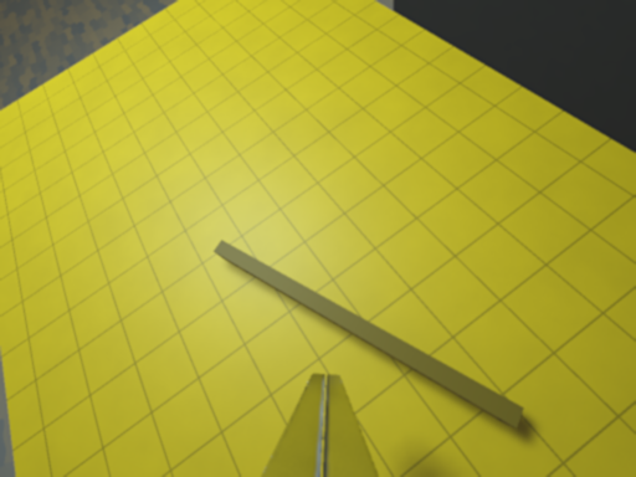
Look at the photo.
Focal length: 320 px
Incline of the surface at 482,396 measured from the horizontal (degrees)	1
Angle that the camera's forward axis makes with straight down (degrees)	27
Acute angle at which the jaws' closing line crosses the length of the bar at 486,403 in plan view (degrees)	28
